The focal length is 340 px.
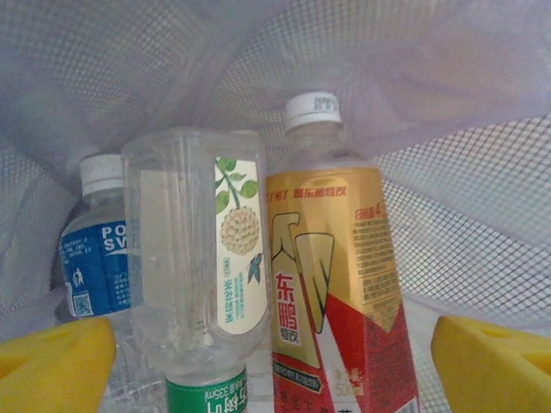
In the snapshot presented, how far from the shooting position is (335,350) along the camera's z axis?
0.148 metres

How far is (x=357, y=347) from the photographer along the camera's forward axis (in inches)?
5.82

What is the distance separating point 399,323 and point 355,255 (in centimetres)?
4.2

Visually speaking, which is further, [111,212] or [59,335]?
[111,212]

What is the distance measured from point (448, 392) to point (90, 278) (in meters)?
0.171

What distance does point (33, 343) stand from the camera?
7.4cm

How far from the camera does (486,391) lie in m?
0.071

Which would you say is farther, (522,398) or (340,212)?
(340,212)

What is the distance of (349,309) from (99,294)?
13.0cm

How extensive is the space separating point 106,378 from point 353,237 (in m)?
0.111

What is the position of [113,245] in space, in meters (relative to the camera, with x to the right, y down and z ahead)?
(-0.085, 0.021, 0.183)

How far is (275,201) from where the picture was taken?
0.173 meters

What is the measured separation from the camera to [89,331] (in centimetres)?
8.2

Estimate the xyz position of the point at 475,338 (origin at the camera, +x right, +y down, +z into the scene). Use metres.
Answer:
(0.046, 0.030, 0.075)

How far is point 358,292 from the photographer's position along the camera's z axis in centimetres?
15.3

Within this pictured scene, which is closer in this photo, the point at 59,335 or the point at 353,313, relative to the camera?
the point at 59,335

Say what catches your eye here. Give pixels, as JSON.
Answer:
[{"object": "green band", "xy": [207, 396]}, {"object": "mesh bin", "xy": [469, 194]}]

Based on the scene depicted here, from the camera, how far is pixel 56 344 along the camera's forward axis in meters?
0.073
